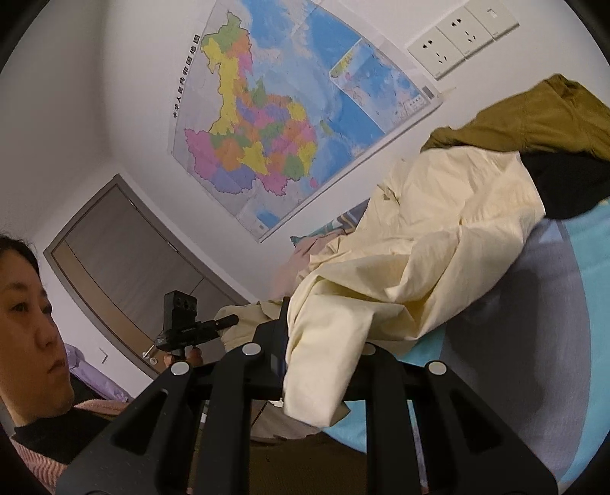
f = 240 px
Q1. What's the distance from my viewpoint to point (361,372), in inches? Format: JSON
A1. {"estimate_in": 2.7}

Q2. From this vantage point, how far off is point (435,371), in inches? Format: JSON
A2. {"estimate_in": 2.4}

Q3. For point (113,241) and point (363,56), which is farther from the camera? Format: JSON
A3. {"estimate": "point (113,241)"}

Q4. Point (260,59) is how far from the camera, in inches? Format: JSON
A4. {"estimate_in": 16.8}

Q5. What is the depth value of point (215,301), in inches? Format: JSON
A5. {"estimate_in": 66.7}

